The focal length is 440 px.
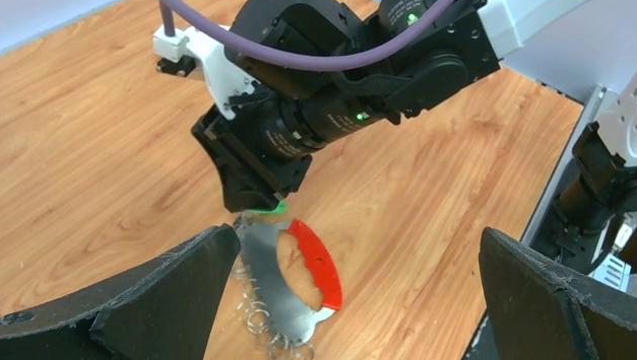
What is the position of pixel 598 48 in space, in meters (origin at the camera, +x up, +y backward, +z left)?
(0.215, -0.676, -0.456)

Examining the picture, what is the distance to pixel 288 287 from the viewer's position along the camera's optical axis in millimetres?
459

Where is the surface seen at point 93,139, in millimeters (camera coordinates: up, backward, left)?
(49, -557, 271)

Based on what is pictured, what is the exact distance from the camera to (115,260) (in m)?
0.47

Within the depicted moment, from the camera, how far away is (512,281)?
11.4cm

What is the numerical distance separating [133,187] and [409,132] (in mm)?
359

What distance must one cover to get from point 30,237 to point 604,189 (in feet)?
1.98

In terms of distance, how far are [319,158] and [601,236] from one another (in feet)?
1.22

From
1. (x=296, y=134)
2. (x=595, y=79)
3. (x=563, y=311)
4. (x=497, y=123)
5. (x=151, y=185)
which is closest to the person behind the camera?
(x=563, y=311)

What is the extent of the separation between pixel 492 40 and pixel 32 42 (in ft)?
2.14

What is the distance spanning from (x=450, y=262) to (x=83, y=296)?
0.45m

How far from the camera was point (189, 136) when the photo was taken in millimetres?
573

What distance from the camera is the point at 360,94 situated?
0.29 meters

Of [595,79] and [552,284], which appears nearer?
[552,284]

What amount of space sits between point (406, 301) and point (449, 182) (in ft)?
0.59

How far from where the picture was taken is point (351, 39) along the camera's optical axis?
0.897 ft

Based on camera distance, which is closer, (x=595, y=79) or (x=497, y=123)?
(x=497, y=123)

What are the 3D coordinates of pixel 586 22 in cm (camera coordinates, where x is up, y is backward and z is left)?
(25.2, -66.5, -42.8)

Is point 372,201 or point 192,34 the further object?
point 372,201

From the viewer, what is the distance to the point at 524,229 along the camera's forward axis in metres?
0.53

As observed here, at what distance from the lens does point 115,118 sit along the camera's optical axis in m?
0.58

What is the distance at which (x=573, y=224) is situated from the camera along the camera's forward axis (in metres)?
0.52

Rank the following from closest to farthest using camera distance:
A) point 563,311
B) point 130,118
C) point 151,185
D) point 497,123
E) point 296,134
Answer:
point 563,311 < point 296,134 < point 151,185 < point 130,118 < point 497,123
